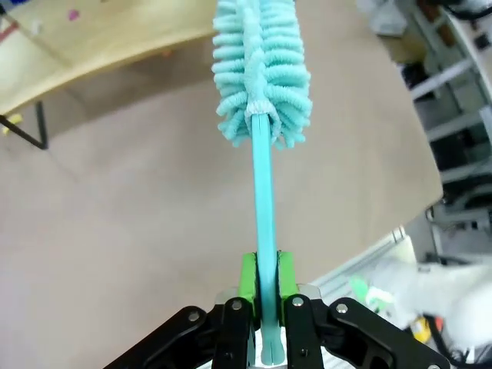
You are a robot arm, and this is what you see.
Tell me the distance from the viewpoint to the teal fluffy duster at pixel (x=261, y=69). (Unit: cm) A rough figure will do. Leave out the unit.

14

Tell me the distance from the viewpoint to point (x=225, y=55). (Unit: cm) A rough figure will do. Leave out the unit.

15

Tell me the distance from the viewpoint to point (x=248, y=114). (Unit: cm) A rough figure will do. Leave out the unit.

15

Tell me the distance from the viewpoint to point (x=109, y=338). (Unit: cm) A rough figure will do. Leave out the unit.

38

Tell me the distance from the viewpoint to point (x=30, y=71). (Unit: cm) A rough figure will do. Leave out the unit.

26

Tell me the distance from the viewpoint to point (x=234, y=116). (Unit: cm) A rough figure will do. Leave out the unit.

16

